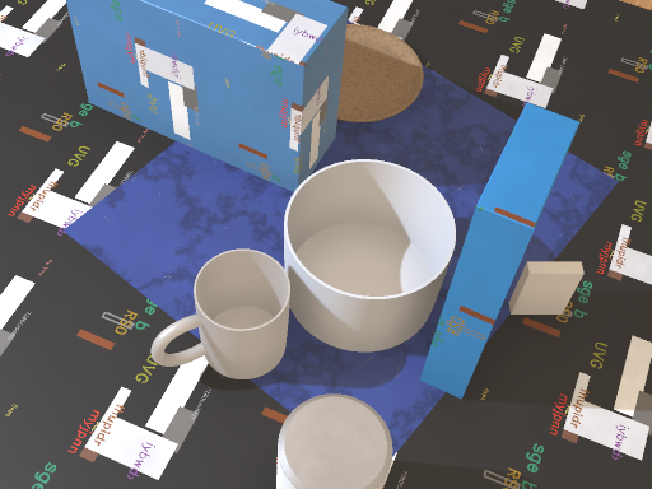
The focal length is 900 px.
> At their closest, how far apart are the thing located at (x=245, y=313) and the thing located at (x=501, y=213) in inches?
4.3
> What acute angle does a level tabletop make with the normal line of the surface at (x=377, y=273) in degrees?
90
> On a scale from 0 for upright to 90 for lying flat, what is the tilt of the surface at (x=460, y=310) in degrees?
0
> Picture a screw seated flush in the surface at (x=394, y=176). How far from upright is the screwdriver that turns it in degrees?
89
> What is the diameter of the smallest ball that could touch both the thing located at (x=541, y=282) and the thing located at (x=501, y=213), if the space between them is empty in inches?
0.3
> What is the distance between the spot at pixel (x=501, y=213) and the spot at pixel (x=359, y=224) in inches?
11.1
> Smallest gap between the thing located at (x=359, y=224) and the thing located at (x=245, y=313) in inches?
0.4
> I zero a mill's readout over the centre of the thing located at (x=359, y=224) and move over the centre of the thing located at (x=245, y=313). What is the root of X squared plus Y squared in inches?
4.4
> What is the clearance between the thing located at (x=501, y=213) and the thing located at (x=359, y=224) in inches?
0.5
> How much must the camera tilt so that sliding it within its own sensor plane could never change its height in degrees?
35
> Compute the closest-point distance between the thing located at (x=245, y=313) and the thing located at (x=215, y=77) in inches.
4.9
